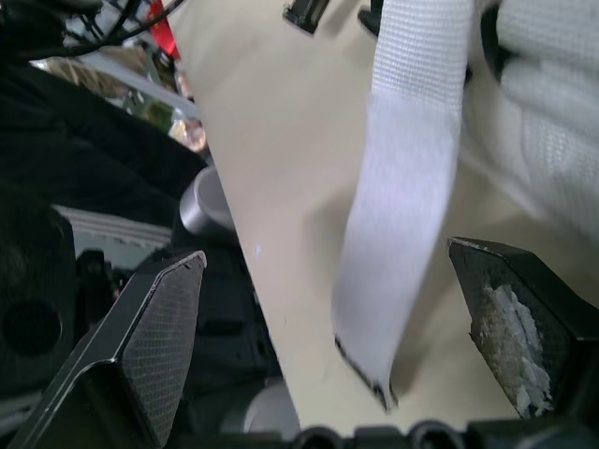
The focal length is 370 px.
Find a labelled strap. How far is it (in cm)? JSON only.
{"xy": [415, 108], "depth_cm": 9.0}
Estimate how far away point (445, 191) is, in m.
0.093
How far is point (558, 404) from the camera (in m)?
0.063
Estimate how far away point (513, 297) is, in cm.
7.2
